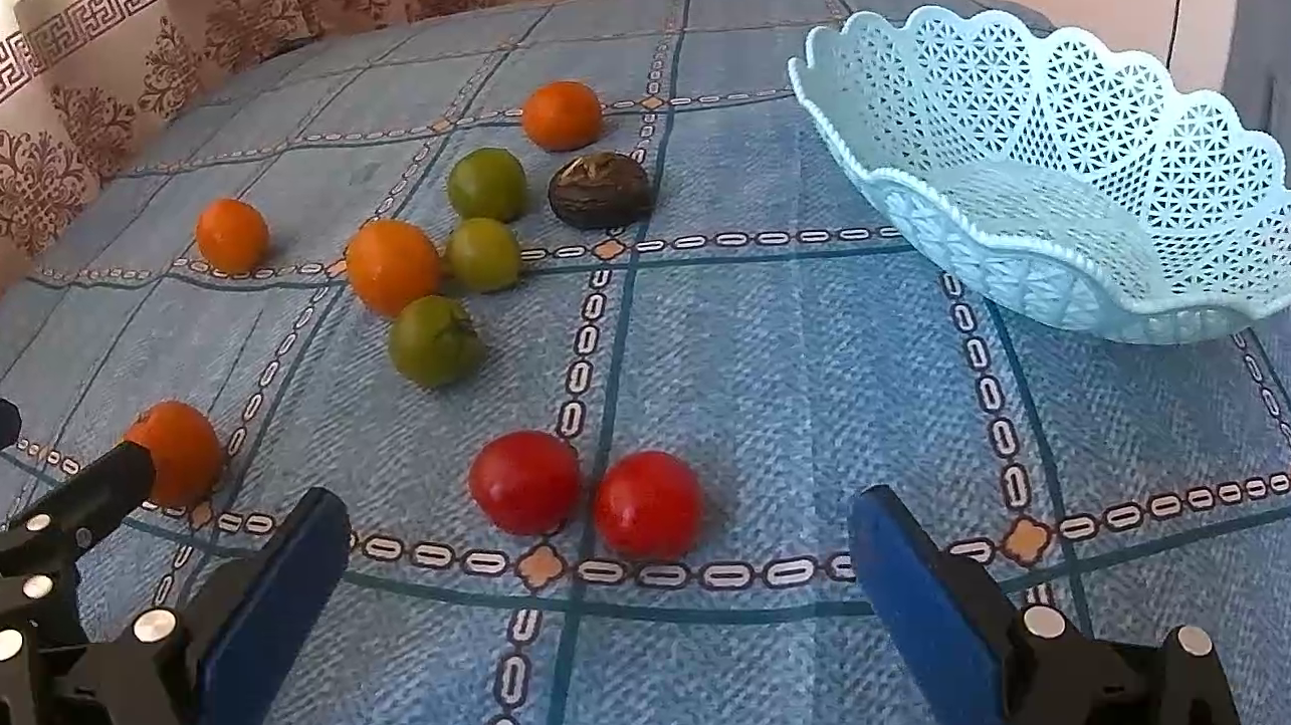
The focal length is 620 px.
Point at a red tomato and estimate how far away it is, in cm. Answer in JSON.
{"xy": [525, 476], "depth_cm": 15.0}
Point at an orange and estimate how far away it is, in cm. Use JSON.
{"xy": [391, 263], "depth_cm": 21.9}
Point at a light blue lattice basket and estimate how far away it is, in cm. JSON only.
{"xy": [1100, 199], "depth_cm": 19.7}
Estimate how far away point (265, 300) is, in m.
0.259
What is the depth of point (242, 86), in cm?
51.9
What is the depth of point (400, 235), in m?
0.224
